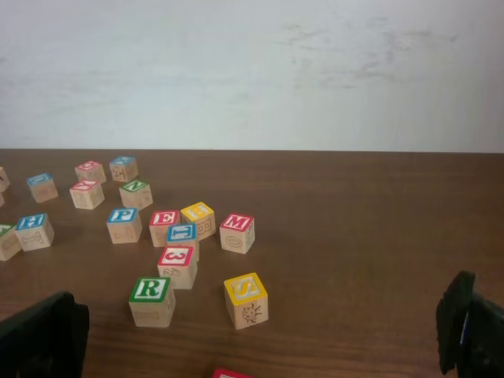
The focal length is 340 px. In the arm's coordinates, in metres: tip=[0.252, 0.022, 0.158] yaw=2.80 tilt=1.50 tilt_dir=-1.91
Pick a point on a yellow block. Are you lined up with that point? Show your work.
Yellow block: pixel (246, 290)
Going straight down, the gripper lands: below the picture
Gap right in the picture ≈ -0.008 m
Gap up in the picture ≈ 0.147 m
Picture right, in the arm's axes = (cos(yaw), sin(yaw)) = (cos(2.80), sin(2.80)) = (-0.942, 0.335)
Picture up, in the arm's axes = (-sin(yaw), cos(yaw)) = (-0.335, -0.942)
Move = gap right × picture right + gap up × picture up = -0.008 × (-0.942, 0.335) + 0.147 × (-0.335, -0.942) = (-0.042, -0.141) m
New position = tip + move = (0.252, 0.022) + (-0.042, -0.141) = (0.210, -0.119) m
Length of the move = √((-0.042)² + (-0.141)²) = 0.147 m
Lined up (within 0.02 m)? 0.147 ≥ 0.02, so no
